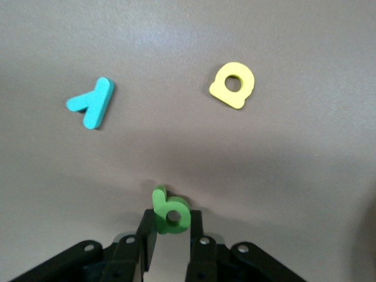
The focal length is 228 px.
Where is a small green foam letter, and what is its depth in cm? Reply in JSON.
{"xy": [170, 209], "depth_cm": 15.1}
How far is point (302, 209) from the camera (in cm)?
16.6
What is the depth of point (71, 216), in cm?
17.2
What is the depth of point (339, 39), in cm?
14.2
